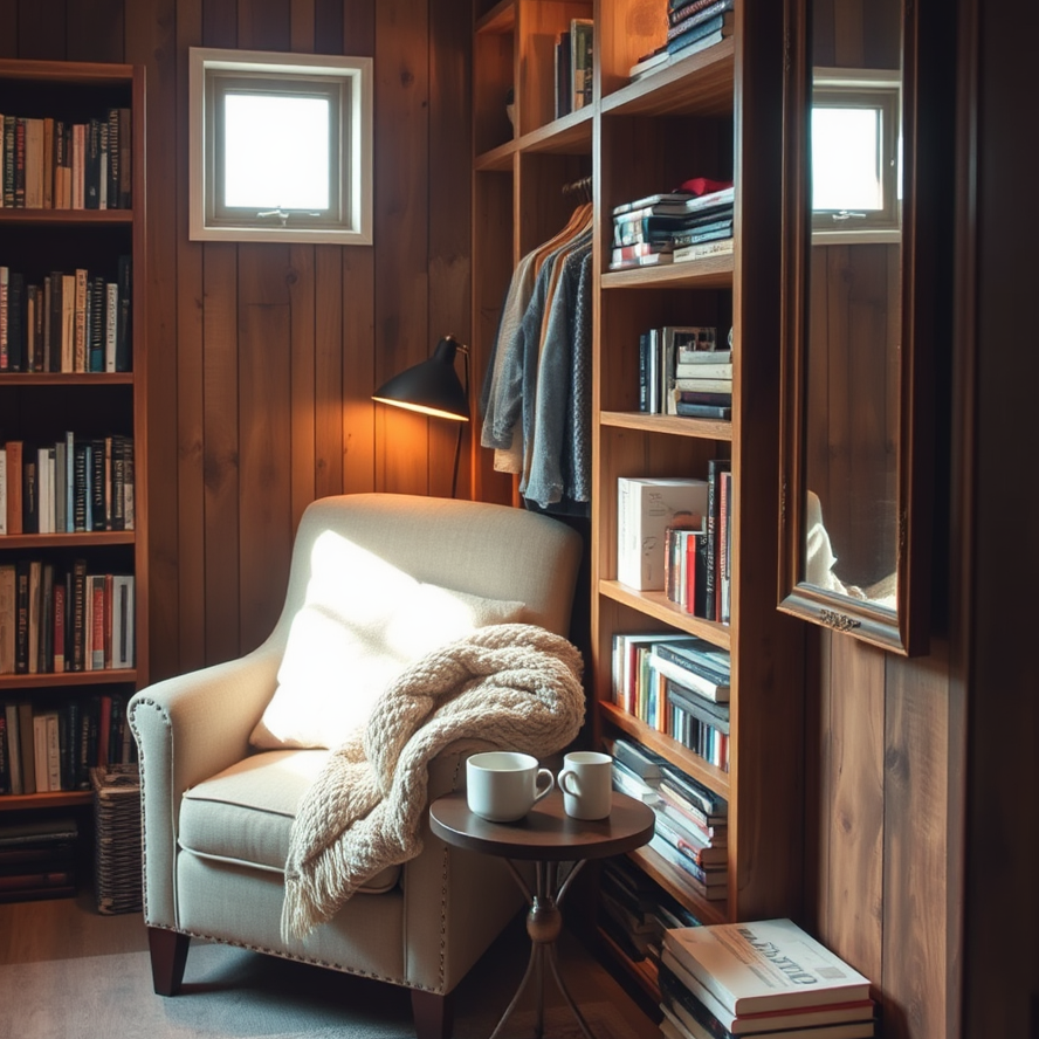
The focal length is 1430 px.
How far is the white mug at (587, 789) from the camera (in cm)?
237.5
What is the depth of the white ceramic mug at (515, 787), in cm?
234.0
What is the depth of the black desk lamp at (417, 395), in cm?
354.5
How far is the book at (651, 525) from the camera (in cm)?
285.7
